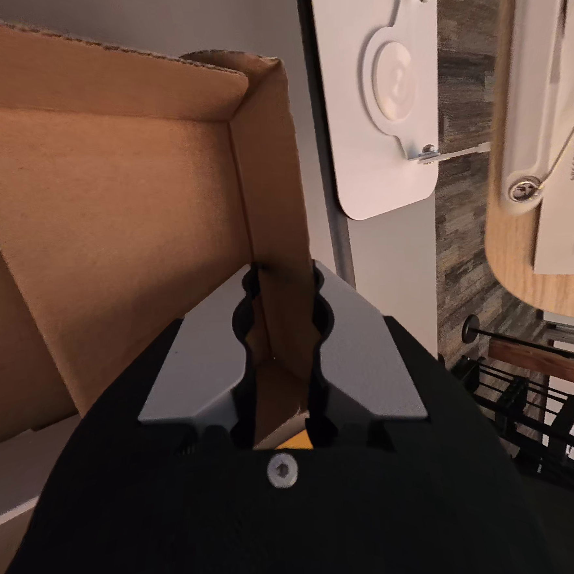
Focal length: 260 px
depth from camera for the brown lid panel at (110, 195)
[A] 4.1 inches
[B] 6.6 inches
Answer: [A] 4.1 inches
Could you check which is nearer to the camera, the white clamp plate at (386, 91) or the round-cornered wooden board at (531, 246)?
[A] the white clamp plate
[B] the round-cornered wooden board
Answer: [B] the round-cornered wooden board
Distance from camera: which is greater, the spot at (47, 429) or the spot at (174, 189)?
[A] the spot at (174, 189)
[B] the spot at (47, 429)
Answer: [B] the spot at (47, 429)
